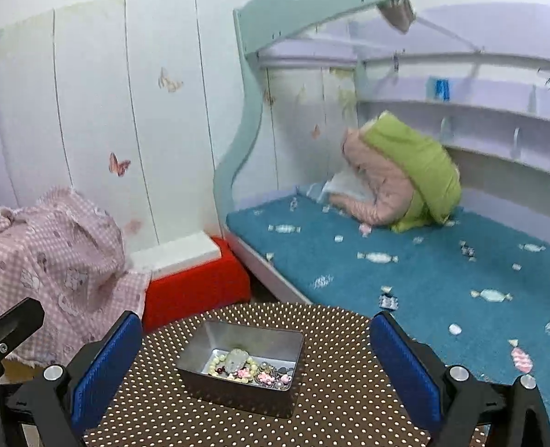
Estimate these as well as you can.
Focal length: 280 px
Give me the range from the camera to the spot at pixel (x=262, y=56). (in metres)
~1.442 m
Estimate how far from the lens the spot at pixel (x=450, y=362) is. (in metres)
~0.585 m
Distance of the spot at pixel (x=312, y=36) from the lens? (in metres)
~1.160 m
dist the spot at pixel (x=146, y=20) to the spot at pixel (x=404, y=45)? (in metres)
~1.522 m
